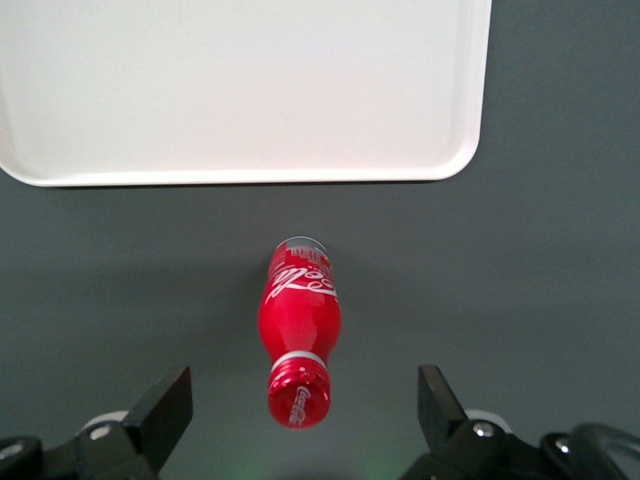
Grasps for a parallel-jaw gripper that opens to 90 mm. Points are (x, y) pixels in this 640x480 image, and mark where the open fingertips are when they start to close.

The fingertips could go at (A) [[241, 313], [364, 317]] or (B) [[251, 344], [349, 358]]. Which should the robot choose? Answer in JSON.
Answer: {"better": "B", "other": "slips"}

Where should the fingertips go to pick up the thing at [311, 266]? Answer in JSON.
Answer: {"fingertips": [[248, 354], [346, 349]]}

